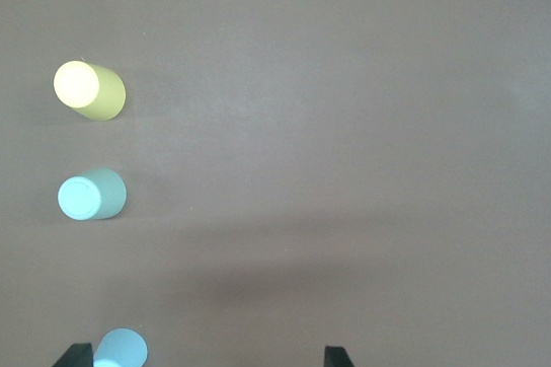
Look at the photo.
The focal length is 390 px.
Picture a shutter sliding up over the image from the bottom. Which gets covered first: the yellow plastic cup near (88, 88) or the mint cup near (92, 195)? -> the mint cup
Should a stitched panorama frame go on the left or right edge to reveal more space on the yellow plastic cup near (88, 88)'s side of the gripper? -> left
